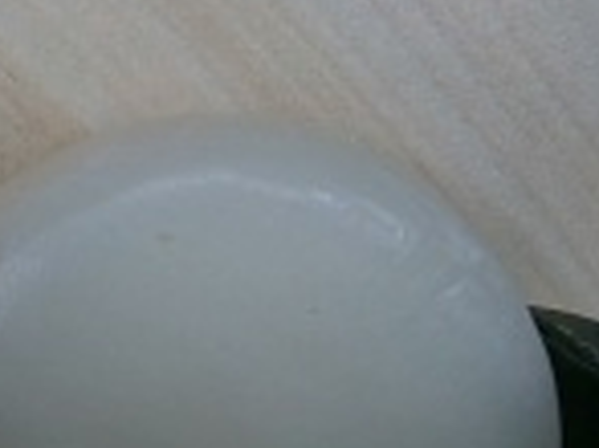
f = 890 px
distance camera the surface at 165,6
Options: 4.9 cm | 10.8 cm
10.8 cm
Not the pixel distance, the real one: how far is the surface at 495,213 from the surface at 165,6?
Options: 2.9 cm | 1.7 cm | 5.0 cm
5.0 cm
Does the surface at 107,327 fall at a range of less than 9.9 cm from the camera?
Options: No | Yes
Yes
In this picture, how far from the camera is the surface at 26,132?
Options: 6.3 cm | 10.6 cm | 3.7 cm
10.6 cm
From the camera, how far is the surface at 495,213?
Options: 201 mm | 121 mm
121 mm
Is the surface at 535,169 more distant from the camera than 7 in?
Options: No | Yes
No
